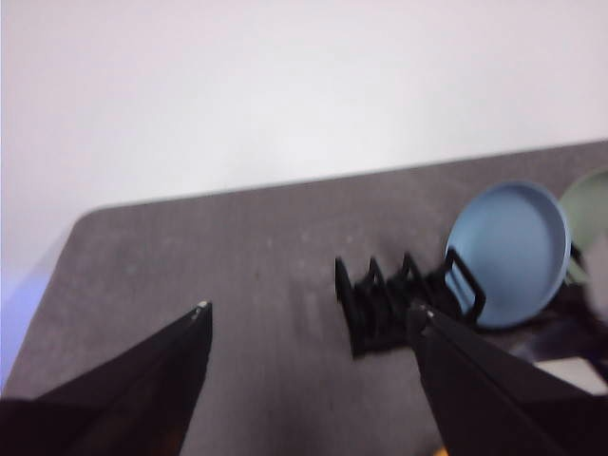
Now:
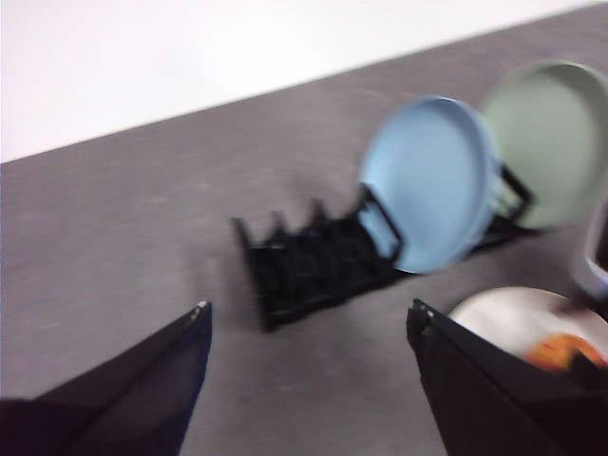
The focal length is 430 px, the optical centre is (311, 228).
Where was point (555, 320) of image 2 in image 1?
out of view
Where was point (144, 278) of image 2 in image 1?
[254, 300]
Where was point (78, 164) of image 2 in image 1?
[207, 209]
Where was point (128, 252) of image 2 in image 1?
[242, 279]
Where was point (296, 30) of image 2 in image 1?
[396, 127]
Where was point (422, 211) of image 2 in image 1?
[500, 275]
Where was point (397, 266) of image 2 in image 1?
[474, 320]
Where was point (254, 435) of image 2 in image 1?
[339, 438]
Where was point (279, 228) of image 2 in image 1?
[373, 274]
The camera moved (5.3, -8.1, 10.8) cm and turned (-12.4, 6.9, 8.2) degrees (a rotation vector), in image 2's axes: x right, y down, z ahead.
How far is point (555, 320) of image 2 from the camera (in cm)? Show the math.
Same point in image 1: out of view, so can't triangulate
Depth by eye: about 48.7 cm
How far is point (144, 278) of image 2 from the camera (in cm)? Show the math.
Same point in image 1: (254, 300)
Lens distortion: small
Corrected for the turn = (254, 300) rotated by (12.4, -6.9, -8.2) degrees = (206, 218)
Disparity in x = 206 - 144 = 62 px
Pixels from centre = 206 - 311 = -105 px
Depth = (focal length * move right - pixels from centre * move ahead) / disparity = (430 * 5.3 - (-105) * 10.8) / 62 = (2279 - (-1134)) / 62 = 3413 / 62 = 55.0 cm
